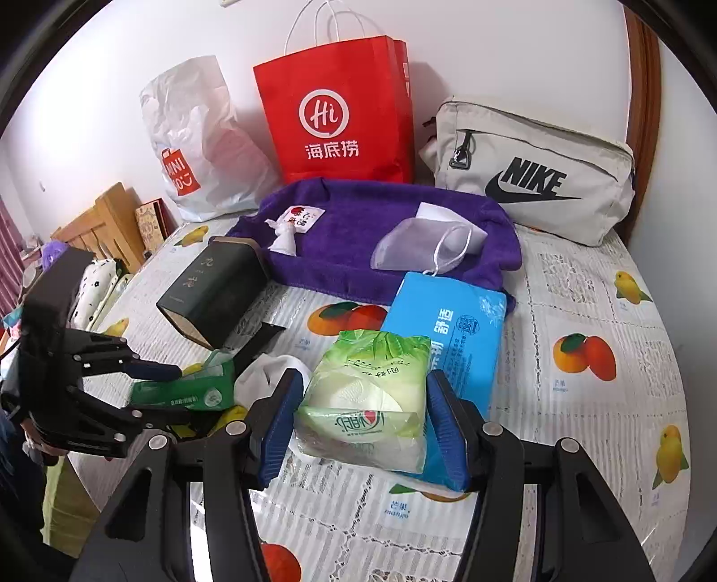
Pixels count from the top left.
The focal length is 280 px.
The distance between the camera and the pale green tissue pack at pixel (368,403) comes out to 0.101m.
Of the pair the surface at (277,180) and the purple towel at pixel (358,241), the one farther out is the surface at (277,180).
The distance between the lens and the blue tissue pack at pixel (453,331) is 0.180m.
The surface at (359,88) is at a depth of 0.305m.
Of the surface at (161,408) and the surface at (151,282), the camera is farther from the surface at (151,282).
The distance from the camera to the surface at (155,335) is 0.295m.
